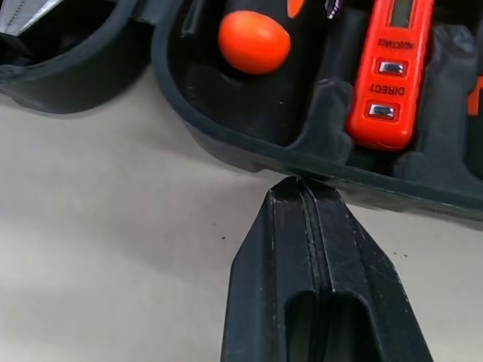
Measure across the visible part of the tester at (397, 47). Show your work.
Real size ≈ 1.7 cm
Edge pixels: (364, 42), (426, 53)
Size in the image = √((426 − 364)² + (53 − 42)²) = 63 px
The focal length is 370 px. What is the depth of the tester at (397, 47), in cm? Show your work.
Depth = focal length × real size / size in the image = 370 × 1.7 / 63 = 10.0 cm
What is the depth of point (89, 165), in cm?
11.0
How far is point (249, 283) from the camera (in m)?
0.062
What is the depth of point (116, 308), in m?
0.098
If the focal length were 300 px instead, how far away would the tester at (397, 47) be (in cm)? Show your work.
Depth = focal length × real size / size in the image = 300 × 1.7 / 63 = 8.1 cm
